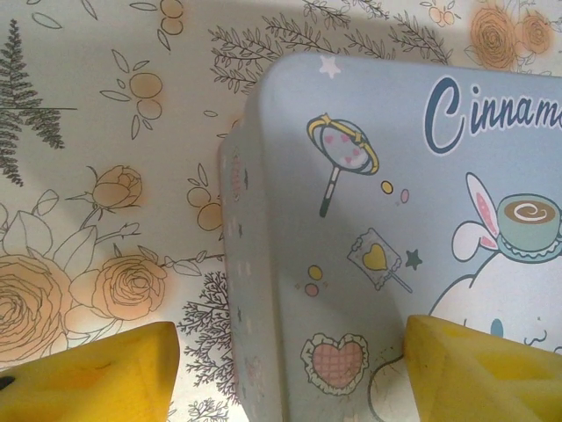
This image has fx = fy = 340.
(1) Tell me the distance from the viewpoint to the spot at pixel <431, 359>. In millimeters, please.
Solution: I'd estimate 76 millimeters.
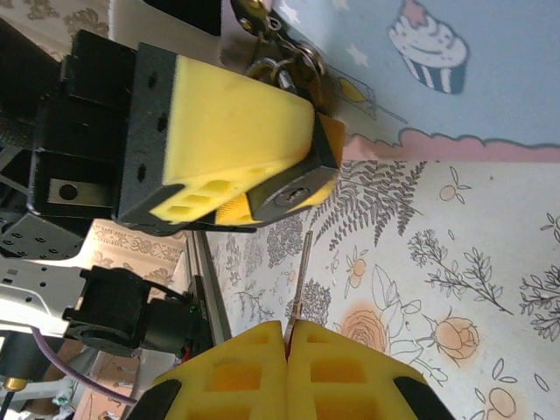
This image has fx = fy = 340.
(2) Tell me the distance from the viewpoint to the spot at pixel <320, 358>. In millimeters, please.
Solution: I'd estimate 71 millimeters.
